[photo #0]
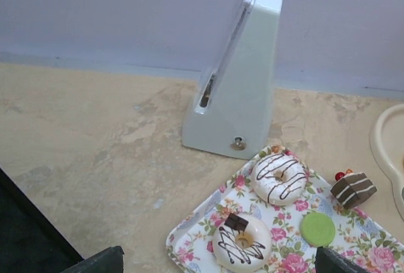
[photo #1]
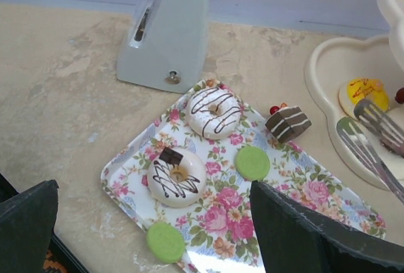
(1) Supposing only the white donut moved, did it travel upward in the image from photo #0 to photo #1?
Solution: yes
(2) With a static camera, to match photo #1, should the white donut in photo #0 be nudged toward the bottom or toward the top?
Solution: toward the top
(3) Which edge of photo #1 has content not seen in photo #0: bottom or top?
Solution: bottom
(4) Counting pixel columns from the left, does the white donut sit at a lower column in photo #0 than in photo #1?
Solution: no
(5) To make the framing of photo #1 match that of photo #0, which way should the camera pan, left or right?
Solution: left
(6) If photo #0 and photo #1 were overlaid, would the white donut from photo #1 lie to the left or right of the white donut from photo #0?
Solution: left
